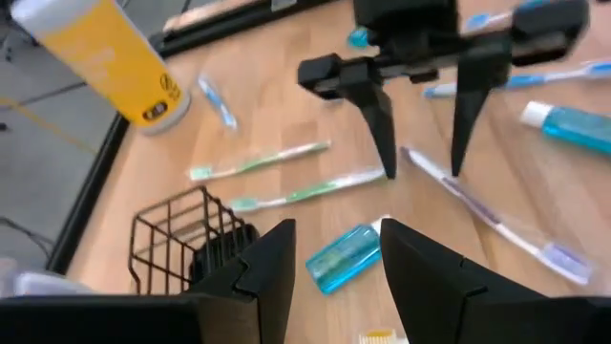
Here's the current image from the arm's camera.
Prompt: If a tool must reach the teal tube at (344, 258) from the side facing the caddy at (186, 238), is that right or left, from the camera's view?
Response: left

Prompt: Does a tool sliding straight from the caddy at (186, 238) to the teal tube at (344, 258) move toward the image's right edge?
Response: yes

